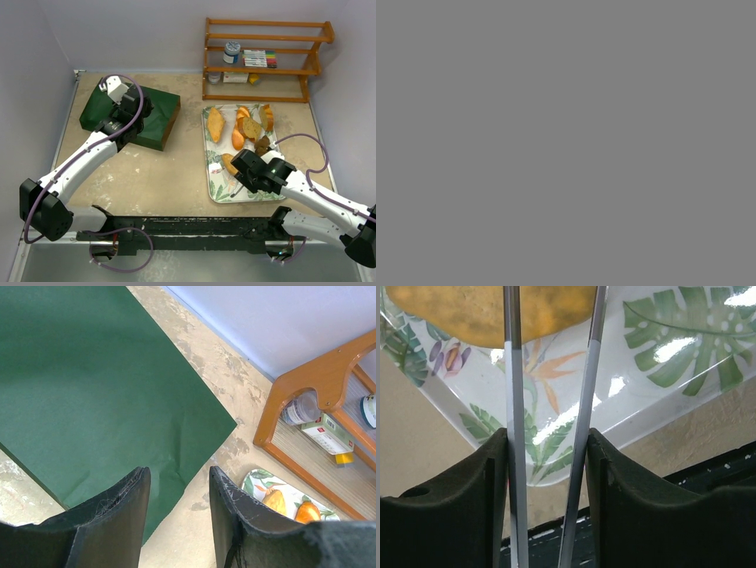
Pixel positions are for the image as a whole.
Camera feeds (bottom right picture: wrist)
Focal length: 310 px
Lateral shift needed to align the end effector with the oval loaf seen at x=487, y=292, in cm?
3.6cm left

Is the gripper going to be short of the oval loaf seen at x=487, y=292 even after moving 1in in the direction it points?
yes

